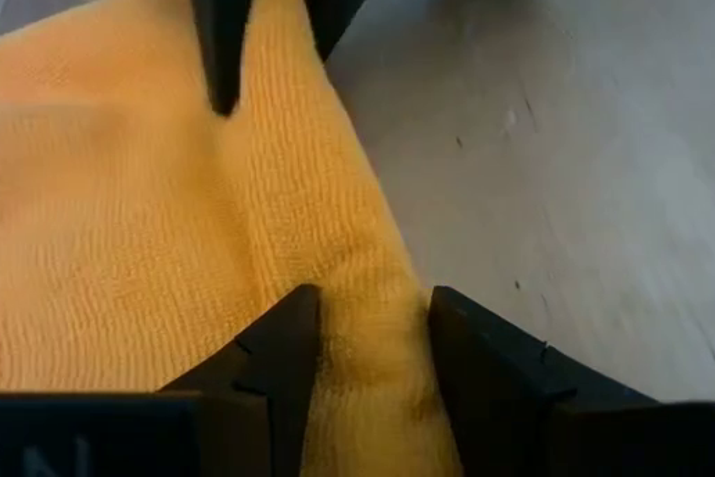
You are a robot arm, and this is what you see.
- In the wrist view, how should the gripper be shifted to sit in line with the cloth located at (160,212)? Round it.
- left: 6 cm and up: 2 cm
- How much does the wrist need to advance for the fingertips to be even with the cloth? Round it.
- approximately 2 cm
